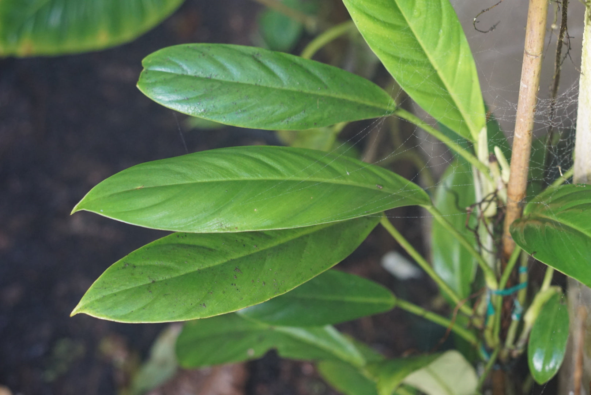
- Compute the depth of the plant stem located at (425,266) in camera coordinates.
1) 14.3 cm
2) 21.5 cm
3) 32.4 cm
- 3)
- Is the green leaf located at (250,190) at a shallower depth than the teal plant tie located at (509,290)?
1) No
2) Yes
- 2)
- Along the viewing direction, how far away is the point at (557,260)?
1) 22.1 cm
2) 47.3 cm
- 1)
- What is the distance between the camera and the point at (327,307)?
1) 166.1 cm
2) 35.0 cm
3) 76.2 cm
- 2)
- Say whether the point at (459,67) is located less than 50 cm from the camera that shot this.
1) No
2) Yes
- 2)
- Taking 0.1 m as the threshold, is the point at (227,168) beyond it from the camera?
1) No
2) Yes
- 2)
